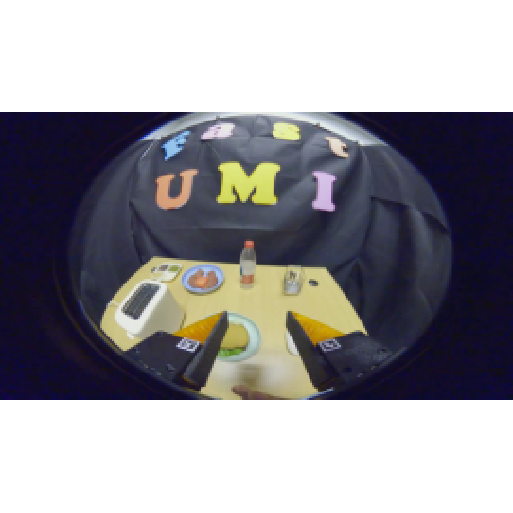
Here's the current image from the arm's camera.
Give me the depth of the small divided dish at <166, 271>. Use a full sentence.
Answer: The picture puts the small divided dish at <166, 271> at a depth of 54.2 cm.
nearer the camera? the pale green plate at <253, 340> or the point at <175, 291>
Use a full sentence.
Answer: Of the pale green plate at <253, 340> and the point at <175, 291>, the camera is closer to the pale green plate at <253, 340>.
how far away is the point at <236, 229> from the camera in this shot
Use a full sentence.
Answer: From the lens, the point at <236, 229> is about 75.1 cm away.
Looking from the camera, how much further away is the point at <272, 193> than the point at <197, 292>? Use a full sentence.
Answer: The point at <272, 193> sits deeper in the scene than the point at <197, 292>, by 19.1 cm.
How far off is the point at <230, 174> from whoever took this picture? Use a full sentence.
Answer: The distance between the camera and the point at <230, 174> comes out to 57.9 cm.
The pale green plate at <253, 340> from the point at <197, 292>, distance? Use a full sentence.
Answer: The pale green plate at <253, 340> and the point at <197, 292> sit about 30.3 cm from each other.
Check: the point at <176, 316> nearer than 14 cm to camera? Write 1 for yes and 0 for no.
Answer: 0
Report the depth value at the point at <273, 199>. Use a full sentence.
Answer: Measured from the camera, the point at <273, 199> is 67.0 cm away.
